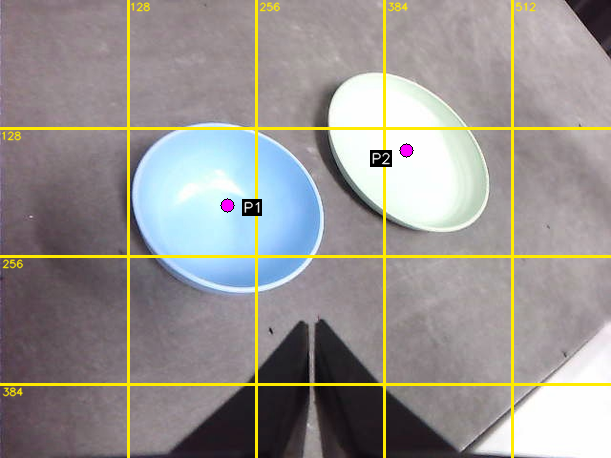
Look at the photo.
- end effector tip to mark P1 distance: 25 cm.
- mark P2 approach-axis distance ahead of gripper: 39 cm.
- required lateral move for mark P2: Right.
